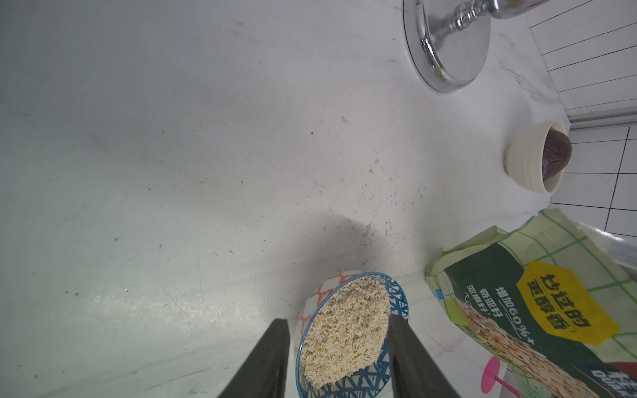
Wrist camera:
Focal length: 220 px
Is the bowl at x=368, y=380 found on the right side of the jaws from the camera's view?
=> yes
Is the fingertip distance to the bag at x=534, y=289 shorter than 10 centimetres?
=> no
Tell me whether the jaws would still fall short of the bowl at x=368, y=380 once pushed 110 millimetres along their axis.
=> no
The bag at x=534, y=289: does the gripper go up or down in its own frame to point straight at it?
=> down
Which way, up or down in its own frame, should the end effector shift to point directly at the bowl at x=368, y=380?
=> down
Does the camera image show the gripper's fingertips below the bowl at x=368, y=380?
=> no
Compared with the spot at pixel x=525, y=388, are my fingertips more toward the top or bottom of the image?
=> top
